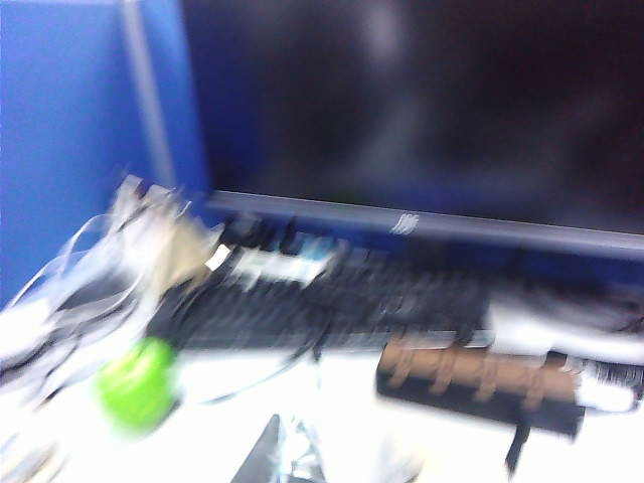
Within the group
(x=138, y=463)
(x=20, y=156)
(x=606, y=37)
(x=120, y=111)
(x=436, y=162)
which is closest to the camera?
(x=606, y=37)

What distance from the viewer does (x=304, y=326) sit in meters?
0.556

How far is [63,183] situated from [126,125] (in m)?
0.161

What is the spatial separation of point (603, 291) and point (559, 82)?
1.059 ft

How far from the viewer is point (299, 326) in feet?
1.827

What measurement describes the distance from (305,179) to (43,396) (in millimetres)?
404

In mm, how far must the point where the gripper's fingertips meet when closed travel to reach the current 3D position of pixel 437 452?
345

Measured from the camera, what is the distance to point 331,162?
57.8 cm

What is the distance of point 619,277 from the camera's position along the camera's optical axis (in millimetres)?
632

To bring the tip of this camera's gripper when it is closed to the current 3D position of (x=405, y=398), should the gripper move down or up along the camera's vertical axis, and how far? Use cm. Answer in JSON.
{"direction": "down", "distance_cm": 12.6}

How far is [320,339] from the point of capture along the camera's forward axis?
546mm

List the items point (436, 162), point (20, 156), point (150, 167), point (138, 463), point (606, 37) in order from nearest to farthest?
point (606, 37) < point (138, 463) < point (436, 162) < point (20, 156) < point (150, 167)

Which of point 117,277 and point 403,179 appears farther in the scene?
point 117,277

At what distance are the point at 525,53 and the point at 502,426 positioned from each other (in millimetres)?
353

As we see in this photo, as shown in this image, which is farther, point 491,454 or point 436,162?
point 436,162

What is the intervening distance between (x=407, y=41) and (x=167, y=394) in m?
0.439

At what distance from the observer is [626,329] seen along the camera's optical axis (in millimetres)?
554

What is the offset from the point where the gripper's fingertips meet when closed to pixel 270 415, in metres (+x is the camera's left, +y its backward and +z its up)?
(0.051, -0.383, -0.145)

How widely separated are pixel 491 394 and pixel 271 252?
16.84 inches

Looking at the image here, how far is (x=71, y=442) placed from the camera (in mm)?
463

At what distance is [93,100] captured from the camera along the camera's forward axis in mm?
754

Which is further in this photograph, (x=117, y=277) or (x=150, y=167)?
(x=150, y=167)

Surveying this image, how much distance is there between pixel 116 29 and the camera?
78.1 centimetres

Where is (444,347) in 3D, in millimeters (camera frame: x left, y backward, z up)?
(-130, -512, -120)

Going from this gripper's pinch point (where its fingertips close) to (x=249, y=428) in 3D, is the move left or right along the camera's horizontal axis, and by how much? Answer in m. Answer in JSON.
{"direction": "left", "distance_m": 0.071}

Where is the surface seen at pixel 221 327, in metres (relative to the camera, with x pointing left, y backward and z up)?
(0.132, -0.570, -0.109)

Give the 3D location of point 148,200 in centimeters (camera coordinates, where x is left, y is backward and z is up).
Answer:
(28.1, -71.8, 6.2)
